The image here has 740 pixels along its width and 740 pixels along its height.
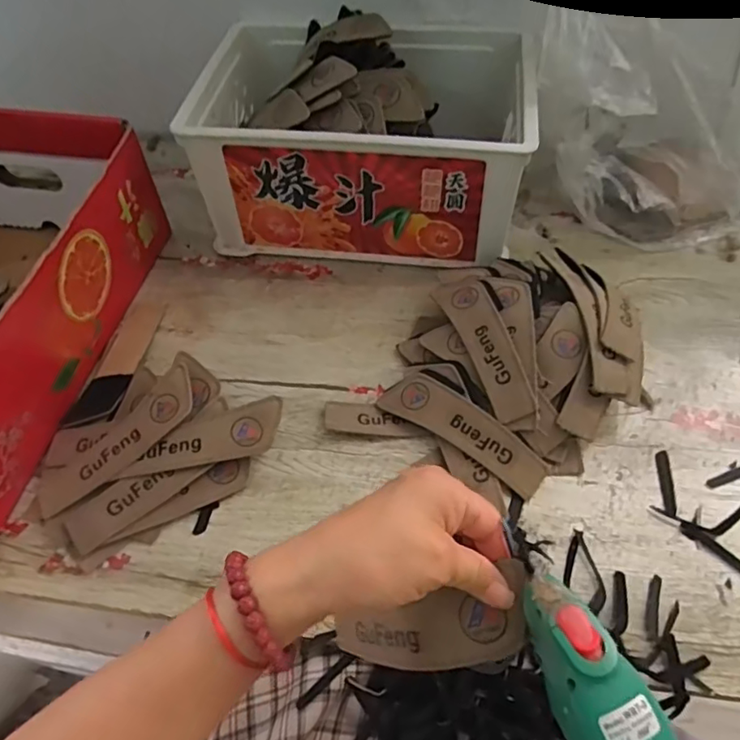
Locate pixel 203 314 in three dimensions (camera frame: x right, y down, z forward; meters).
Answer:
(-0.180, -0.060, 0.611)

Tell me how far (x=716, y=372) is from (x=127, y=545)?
0.55 metres

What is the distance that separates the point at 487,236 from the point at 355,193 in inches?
5.71

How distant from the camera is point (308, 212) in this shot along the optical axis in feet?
1.98

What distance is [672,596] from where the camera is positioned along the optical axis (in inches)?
16.43

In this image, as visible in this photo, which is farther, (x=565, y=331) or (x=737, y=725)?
(x=737, y=725)

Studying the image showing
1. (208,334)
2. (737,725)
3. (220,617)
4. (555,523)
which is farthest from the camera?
(737,725)

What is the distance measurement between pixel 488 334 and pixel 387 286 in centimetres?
15.7

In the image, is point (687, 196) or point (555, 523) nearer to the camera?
point (555, 523)

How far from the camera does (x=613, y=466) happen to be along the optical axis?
483mm

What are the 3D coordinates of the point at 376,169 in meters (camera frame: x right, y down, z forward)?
(0.007, -0.193, 0.543)

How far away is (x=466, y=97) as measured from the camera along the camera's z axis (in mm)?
672

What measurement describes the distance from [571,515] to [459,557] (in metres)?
0.21

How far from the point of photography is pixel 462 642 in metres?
0.30

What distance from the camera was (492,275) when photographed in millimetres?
554

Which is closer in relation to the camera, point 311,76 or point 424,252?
point 311,76

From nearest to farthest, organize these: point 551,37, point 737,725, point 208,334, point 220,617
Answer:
point 220,617 → point 551,37 → point 208,334 → point 737,725

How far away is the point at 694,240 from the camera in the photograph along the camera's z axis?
644 mm

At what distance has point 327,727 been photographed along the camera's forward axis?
39.3cm

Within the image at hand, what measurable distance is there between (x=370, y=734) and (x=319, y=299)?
0.40m

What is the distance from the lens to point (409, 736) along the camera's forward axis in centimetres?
38.9

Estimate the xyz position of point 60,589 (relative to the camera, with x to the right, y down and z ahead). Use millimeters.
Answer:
(-240, 170, 439)

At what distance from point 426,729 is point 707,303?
1.599 ft
